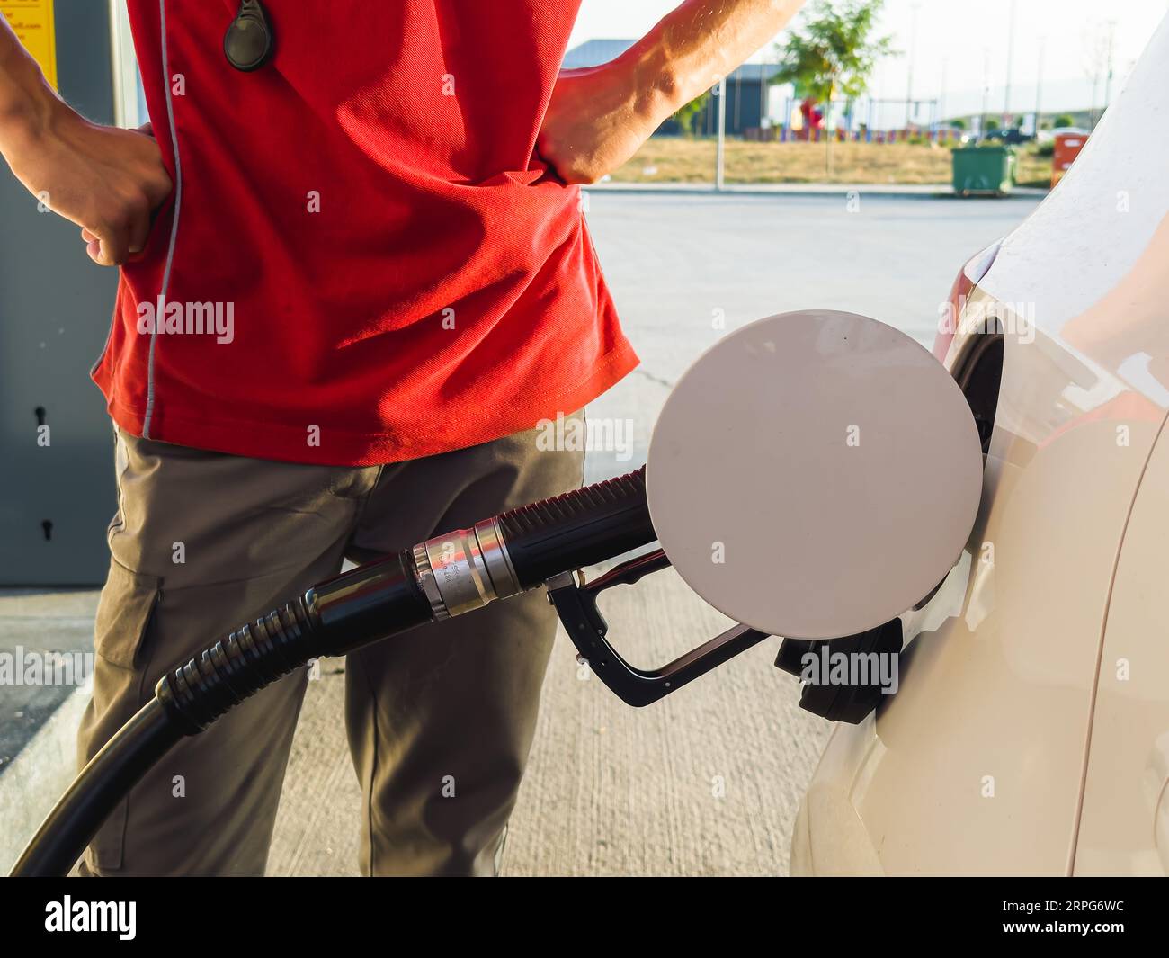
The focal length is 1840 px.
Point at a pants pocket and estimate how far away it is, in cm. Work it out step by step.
Location: (117, 686)
Edge pixels: (98, 872), (129, 569)
Apparent size = sqrt((129 - 98)^2 + (872 - 569)^2) = 305 px
Real size ≈ 23.4 cm
Distance = focal length * real size / apparent size = 1840 * 23.4 / 305 = 141.2 cm
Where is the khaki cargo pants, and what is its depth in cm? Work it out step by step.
Location: (390, 688)
Edge pixels: (96, 646), (545, 667)
Apparent size = sqrt((545 - 96)^2 + (667 - 646)^2) = 449 px
Real size ≈ 35.5 cm
Distance = focal length * real size / apparent size = 1840 * 35.5 / 449 = 145.5 cm
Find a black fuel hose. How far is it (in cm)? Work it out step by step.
Location: (343, 631)
Edge pixels: (15, 865), (642, 472)
Apparent size = sqrt((642 - 15)^2 + (865 - 472)^2) = 740 px
Real size ≈ 51.1 cm
Distance = focal length * real size / apparent size = 1840 * 51.1 / 740 = 127.1 cm
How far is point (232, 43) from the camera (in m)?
1.342
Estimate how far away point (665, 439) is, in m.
1.174
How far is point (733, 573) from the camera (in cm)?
117.9
